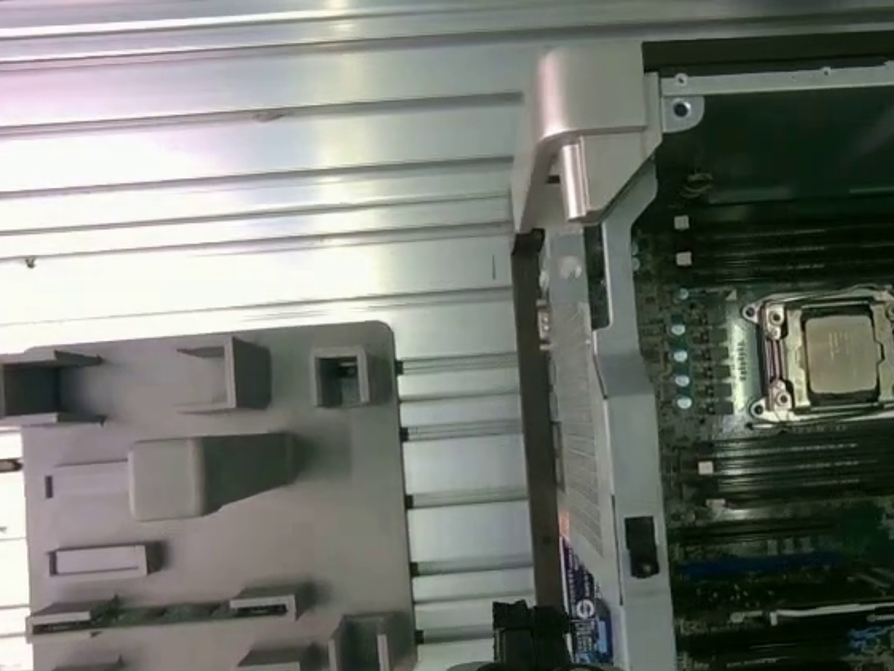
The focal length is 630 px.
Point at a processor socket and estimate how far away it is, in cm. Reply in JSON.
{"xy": [834, 346], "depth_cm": 35.3}
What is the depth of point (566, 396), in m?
0.290
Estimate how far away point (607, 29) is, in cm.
38.3
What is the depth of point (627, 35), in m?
0.383
